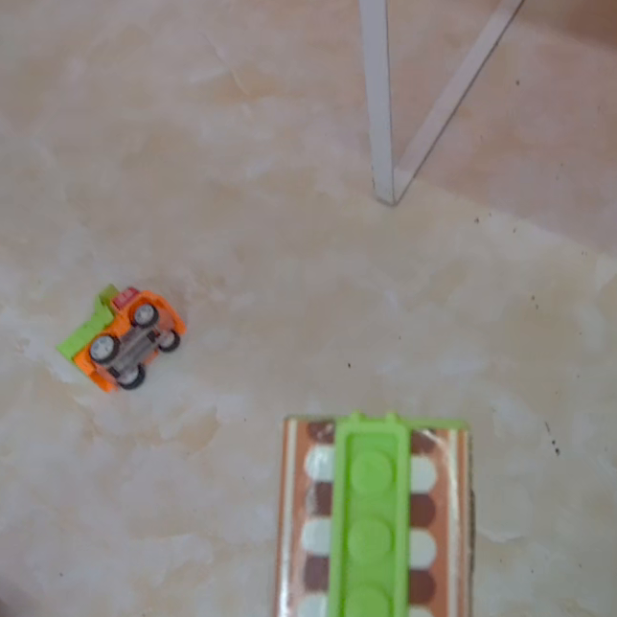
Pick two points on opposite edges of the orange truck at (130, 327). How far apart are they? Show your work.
True size ≈ 4.6 cm
Opposite edges: (86, 374), (159, 297)
Apparent size = √((159 − 86)² + (374 − 297)²) = 106 px
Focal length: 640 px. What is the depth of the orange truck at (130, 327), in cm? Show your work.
Distance from the camera = focal length × true size ÷ apparent size = 640 × 4.6 ÷ 106 = 27.8 cm
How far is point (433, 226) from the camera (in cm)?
33.9
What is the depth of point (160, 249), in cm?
34.6
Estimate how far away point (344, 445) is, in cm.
8.1
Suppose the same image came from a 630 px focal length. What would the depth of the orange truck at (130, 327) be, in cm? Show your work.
Distance from the camera = focal length × true size ÷ apparent size = 630 × 4.6 ÷ 106 = 27.3 cm
